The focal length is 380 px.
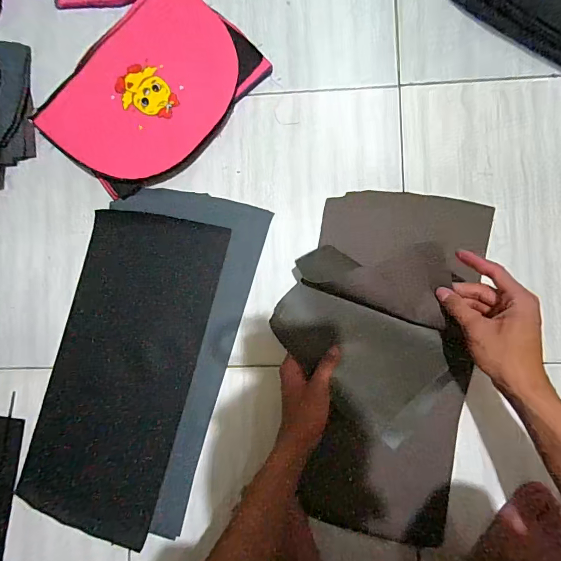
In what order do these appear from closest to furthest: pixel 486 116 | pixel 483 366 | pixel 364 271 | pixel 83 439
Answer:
pixel 483 366, pixel 364 271, pixel 486 116, pixel 83 439

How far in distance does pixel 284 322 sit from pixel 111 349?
11.23 inches

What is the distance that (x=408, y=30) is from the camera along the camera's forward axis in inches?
21.72

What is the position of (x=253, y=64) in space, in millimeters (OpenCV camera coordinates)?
(-37, -310, 544)

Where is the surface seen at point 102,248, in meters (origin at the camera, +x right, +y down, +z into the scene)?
(-0.267, -0.049, 0.584)

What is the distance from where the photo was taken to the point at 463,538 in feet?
1.62

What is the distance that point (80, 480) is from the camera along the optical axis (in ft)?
1.89

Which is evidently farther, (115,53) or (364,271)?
(115,53)

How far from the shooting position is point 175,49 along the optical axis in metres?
0.55

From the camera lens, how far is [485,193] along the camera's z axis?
52.7cm

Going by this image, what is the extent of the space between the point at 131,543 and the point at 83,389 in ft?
0.75

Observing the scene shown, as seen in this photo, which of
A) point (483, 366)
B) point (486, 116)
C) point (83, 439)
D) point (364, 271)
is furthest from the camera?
point (83, 439)

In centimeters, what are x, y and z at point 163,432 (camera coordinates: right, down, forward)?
(-17.1, 22.4, 57.0)

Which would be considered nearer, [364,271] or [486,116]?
[364,271]

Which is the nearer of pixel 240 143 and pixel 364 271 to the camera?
pixel 364 271

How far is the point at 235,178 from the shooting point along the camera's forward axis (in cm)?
56.2

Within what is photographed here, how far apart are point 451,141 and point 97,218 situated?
1.745ft

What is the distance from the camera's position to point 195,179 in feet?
1.85

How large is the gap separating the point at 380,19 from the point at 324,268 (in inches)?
15.31

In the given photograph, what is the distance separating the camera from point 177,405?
567 millimetres

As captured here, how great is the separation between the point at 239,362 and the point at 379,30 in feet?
1.74

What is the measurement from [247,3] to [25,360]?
2.095 feet

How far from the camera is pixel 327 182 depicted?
548 mm
